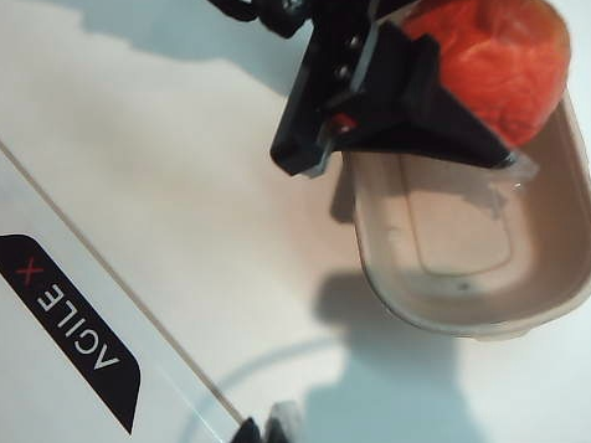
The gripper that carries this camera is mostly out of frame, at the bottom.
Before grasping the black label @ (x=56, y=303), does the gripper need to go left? Yes.
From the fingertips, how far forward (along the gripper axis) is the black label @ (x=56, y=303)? 0.185 m.
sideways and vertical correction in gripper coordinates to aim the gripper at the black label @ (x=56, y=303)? Left 0.146 m and down 0.136 m.
